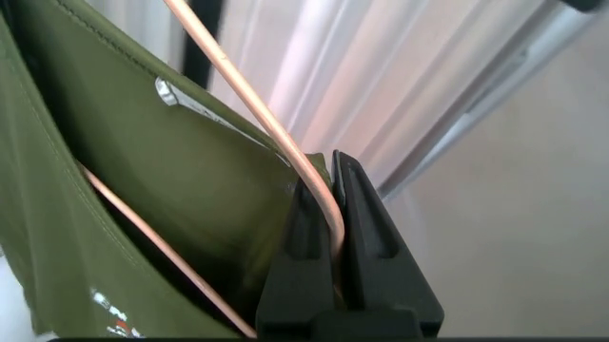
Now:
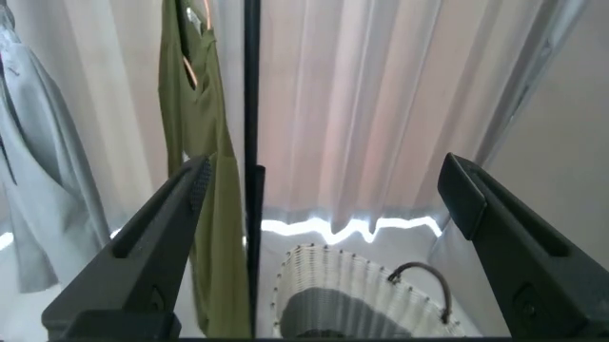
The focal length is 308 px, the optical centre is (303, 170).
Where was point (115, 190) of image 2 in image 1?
out of view
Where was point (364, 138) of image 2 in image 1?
[315, 107]
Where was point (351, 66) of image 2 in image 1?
[319, 27]
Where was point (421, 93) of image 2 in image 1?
[387, 73]
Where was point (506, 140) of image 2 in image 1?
[454, 145]
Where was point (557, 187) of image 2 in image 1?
[485, 210]
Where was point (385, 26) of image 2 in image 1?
out of view
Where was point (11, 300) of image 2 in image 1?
out of view
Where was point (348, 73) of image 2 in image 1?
[313, 34]
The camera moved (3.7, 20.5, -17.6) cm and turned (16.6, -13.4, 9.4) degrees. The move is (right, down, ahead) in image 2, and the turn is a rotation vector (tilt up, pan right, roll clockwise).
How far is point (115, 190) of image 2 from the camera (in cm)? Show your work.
Same point in image 1: out of view, so can't triangulate
Depth: about 123.3 cm
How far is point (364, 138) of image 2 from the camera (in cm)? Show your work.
Same point in image 1: (315, 107)
Lens distortion: small
Corrected for the turn = (315, 107) rotated by (-16.6, 13.4, -9.4) degrees = (385, 189)
Shift in y = 189 - 138 = 51 px
Pixels from centre = 189 - 170 = 19 px
Depth = (focal length * move down - pixels from centre * move ahead) / shift = (308 * 20.5 - 19 * (-17.6)) / 51 = (6314 - (-334.4)) / 51 = 6648.4 / 51 = 130.4 cm
